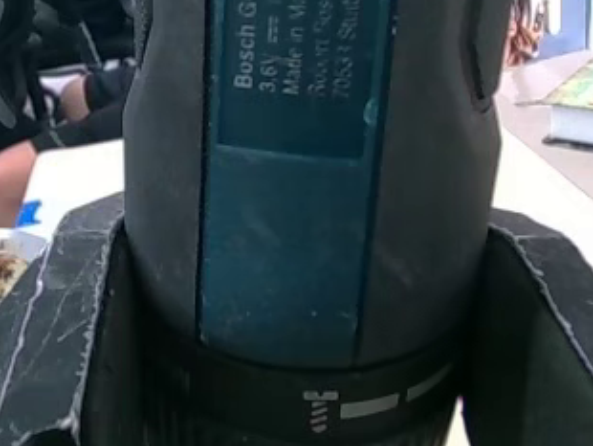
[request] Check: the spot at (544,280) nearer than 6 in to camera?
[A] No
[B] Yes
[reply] B
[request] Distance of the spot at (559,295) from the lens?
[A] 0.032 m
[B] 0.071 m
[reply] B
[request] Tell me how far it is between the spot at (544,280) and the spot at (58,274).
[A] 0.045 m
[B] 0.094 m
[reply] A
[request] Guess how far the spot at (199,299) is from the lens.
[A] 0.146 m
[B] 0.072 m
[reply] B
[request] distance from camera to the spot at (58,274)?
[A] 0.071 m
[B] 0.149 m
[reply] A
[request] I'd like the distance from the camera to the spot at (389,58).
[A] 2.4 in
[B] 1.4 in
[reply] A
